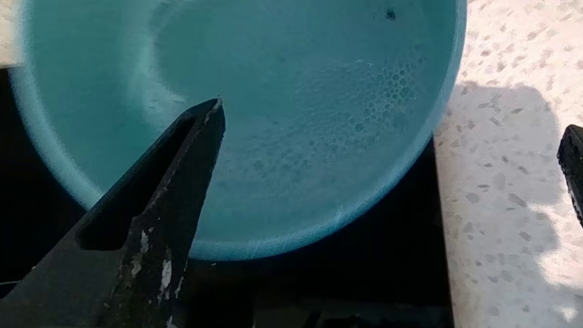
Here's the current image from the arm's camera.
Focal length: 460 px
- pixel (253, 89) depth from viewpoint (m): 0.170
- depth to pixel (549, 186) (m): 0.140
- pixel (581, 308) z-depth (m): 0.139
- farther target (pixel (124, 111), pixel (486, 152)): pixel (124, 111)
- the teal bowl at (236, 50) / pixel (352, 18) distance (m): 0.045
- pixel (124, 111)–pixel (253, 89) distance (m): 0.047
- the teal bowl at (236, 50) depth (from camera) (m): 0.172
